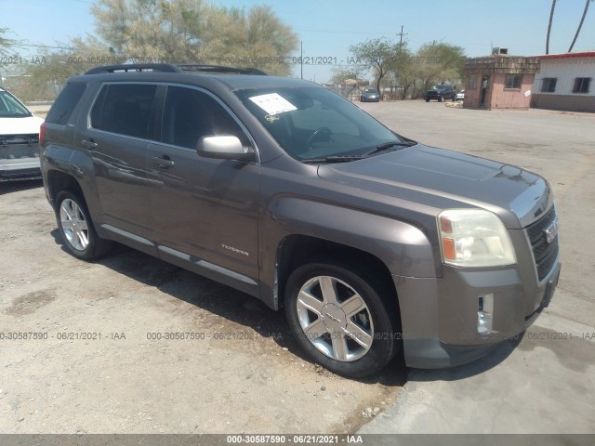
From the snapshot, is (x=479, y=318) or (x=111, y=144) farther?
(x=111, y=144)

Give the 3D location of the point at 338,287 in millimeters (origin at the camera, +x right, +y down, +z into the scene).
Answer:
(261, 407, 2748)

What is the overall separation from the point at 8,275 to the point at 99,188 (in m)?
1.35

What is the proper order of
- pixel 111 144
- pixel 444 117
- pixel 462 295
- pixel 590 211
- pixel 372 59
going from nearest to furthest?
1. pixel 462 295
2. pixel 111 144
3. pixel 590 211
4. pixel 444 117
5. pixel 372 59

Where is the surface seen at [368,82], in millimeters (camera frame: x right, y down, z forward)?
(10131, -20064, 62094)

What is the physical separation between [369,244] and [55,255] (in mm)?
3939

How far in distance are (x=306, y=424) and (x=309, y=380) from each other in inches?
14.8

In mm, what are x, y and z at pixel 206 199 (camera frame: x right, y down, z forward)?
(-658, -172, 3162)

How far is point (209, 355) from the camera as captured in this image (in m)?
3.05

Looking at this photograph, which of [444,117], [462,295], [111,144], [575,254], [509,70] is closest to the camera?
[462,295]

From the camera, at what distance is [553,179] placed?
8320 mm

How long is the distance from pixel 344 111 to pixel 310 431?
8.51 feet

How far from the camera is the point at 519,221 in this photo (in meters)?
2.40

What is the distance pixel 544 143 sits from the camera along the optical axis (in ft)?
44.3

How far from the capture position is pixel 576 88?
104 ft

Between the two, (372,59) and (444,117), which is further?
(372,59)

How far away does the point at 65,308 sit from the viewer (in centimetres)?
370

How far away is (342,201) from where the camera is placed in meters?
2.53

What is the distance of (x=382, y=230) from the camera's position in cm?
238

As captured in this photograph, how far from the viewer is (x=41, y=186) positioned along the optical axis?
819 centimetres

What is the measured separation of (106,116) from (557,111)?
3488 cm

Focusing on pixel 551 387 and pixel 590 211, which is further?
pixel 590 211

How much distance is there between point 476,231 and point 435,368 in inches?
32.7
